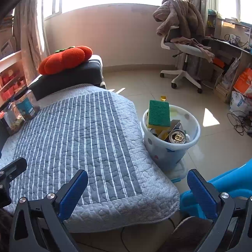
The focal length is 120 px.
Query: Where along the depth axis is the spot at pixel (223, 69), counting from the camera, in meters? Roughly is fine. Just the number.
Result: 1.00
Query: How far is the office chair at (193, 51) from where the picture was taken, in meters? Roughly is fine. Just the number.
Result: 0.82
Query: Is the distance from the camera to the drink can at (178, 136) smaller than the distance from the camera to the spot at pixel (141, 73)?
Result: yes
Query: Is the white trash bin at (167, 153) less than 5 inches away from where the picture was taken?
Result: no
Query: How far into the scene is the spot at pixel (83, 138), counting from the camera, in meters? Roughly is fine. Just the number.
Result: 0.37
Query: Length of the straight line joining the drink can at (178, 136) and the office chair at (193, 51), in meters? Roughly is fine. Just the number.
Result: 1.02
